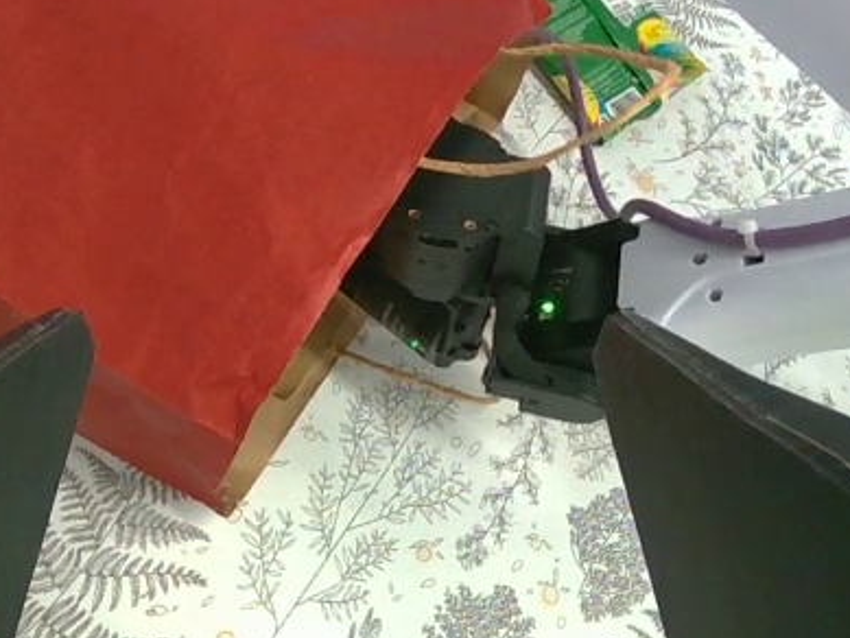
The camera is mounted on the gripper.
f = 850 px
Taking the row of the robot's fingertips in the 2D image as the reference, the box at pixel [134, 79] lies above it.
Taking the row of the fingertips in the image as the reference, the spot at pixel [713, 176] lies above it.
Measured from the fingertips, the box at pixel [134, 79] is 8 inches away.
